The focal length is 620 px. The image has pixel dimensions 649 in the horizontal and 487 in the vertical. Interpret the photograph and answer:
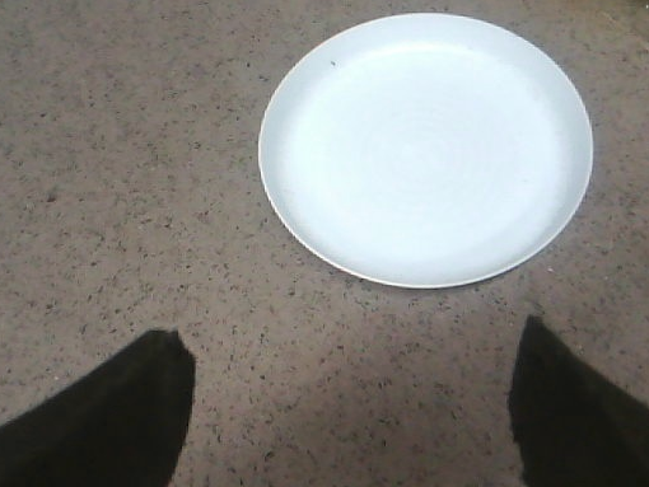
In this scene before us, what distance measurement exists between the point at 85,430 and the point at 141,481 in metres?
0.020

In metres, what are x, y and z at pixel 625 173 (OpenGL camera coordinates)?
(0.168, 0.039, -0.342)

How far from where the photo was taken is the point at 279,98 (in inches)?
14.39

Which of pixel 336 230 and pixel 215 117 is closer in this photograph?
pixel 336 230

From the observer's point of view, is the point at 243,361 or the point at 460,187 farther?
the point at 460,187

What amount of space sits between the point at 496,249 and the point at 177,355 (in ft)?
0.804

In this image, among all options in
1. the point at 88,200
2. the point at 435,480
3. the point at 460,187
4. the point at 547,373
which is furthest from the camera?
the point at 88,200

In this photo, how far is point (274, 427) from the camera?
303 millimetres

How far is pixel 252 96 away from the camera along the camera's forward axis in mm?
395

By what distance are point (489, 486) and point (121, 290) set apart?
0.696 feet

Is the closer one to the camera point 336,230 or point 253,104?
point 336,230

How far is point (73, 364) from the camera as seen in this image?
33.0 cm

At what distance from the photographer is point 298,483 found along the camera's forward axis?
0.955 ft

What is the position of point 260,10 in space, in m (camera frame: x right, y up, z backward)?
(-0.044, 0.159, -0.427)

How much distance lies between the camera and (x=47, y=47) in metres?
0.433

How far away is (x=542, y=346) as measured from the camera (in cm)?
10.3

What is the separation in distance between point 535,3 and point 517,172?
13.4 cm

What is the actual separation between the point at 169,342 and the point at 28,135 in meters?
0.344

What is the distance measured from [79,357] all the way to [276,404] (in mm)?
107

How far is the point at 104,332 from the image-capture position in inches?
13.21

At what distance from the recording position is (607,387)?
0.089m

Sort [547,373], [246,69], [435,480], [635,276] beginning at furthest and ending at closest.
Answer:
[246,69] > [635,276] > [435,480] > [547,373]

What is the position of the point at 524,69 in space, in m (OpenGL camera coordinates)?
(0.119, 0.103, -0.365)
